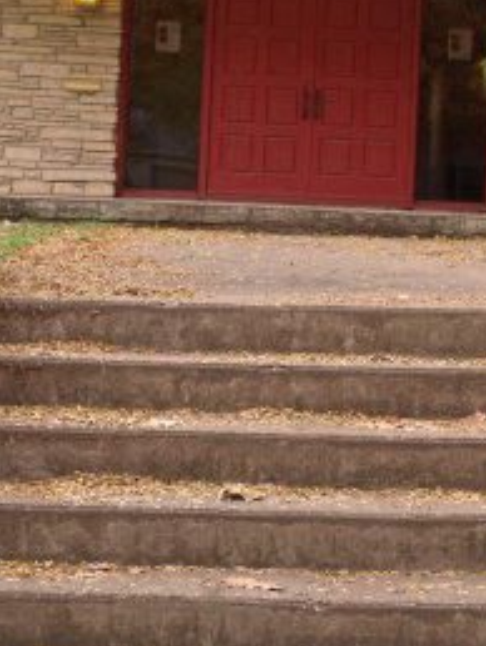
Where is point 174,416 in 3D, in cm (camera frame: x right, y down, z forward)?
(-22, 30, 411)

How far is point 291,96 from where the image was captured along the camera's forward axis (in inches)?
444

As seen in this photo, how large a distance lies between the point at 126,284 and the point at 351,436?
5.54ft

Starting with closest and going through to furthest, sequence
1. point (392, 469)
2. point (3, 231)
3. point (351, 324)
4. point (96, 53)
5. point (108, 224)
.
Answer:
point (392, 469)
point (351, 324)
point (3, 231)
point (108, 224)
point (96, 53)

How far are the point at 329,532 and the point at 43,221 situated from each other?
5.21 metres

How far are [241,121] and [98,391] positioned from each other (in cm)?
740

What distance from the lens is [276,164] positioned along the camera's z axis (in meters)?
11.3

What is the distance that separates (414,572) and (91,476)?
40.3 inches

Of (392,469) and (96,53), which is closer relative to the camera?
(392,469)

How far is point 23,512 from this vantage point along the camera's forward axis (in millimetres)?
3568

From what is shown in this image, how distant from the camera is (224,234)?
25.6ft

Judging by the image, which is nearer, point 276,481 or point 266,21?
point 276,481

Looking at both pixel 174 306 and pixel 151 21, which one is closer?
pixel 174 306

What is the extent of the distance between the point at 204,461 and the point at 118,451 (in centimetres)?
26

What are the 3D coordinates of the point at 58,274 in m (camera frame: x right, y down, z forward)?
(-0.76, -0.20, 5.35)

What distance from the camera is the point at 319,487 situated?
382cm

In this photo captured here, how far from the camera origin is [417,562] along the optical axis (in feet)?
11.5

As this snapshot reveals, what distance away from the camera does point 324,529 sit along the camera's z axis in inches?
139

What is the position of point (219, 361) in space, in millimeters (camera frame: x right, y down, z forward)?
(-77, 130, 4241)

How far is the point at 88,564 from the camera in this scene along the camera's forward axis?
354 cm

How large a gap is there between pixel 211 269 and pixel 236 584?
2.66m

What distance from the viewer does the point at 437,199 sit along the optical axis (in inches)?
447

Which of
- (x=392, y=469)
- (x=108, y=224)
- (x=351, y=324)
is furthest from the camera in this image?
(x=108, y=224)
